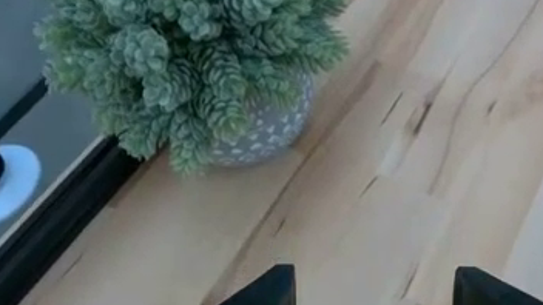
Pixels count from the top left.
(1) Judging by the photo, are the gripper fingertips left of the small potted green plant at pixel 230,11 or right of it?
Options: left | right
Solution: right
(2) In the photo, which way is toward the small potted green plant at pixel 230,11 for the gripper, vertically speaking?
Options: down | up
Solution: up
